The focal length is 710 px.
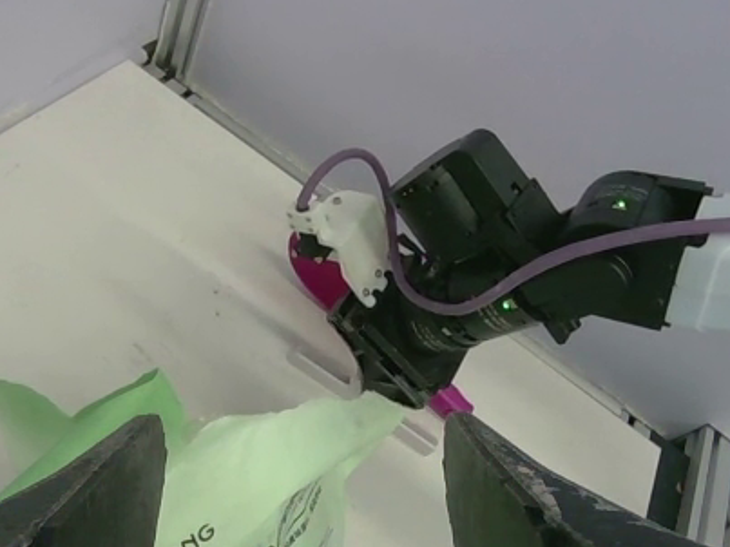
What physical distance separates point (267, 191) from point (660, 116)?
0.368 meters

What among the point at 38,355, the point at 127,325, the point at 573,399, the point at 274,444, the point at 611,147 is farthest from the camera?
the point at 573,399

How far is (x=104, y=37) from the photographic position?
701mm

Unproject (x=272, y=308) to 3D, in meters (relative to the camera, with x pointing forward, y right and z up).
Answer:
(0.638, -0.084, -0.033)

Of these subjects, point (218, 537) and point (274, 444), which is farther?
point (274, 444)

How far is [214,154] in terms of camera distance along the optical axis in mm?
724

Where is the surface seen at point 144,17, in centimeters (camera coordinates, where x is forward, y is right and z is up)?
(74.3, -23.1, 26.6)

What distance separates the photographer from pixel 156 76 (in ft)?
2.599

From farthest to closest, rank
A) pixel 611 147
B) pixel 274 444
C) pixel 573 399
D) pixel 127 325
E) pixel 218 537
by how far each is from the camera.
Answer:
pixel 573 399 → pixel 611 147 → pixel 127 325 → pixel 274 444 → pixel 218 537

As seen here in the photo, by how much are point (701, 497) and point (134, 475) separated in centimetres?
74.7

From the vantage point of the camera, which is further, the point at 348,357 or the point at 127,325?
the point at 348,357

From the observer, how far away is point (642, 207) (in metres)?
0.364

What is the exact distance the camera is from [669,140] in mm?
650

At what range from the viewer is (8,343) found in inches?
20.13

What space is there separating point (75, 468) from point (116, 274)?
20.12 inches

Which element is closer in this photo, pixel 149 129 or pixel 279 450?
pixel 279 450

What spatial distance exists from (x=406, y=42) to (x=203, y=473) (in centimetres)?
53.5

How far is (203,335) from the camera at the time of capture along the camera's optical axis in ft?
1.934

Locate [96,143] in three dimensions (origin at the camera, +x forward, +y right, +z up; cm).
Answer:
(66.5, -25.5, 12.3)

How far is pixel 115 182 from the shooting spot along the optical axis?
0.647 meters

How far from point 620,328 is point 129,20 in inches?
23.83

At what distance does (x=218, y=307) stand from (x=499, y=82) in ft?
1.090

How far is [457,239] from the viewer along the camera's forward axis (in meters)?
0.414
